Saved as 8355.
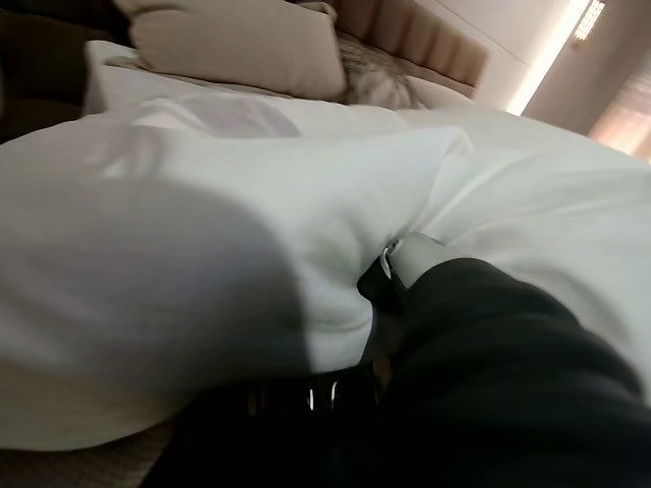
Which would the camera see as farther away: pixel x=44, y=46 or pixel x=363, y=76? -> pixel x=363, y=76
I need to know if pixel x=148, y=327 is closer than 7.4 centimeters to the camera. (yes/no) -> no
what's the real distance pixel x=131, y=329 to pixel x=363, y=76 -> about 105 centimeters
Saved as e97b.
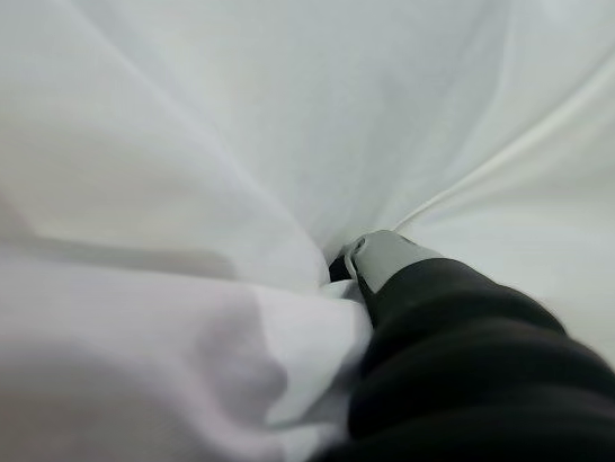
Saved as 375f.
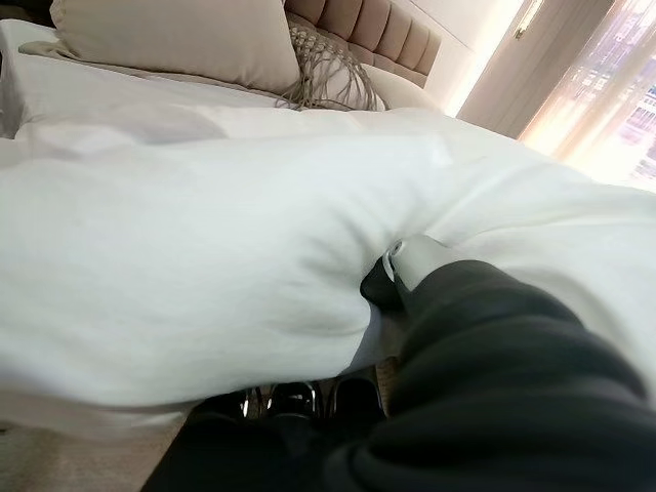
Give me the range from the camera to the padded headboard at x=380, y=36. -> about 137 centimeters
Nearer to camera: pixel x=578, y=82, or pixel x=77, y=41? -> pixel x=77, y=41
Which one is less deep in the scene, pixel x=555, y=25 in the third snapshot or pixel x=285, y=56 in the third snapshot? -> pixel x=285, y=56 in the third snapshot
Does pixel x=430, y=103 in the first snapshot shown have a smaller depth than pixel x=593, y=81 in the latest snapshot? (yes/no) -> yes
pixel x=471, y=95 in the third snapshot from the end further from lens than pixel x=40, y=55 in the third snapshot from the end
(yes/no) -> yes
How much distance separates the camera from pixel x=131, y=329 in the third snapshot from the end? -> about 9 centimeters
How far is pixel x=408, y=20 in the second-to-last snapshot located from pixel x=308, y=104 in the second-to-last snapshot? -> about 5 centimeters
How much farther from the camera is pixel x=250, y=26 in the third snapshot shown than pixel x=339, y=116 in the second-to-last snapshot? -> 68 centimeters
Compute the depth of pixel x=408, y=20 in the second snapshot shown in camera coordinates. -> about 13 centimeters
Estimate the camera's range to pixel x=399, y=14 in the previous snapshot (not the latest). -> about 13 centimeters
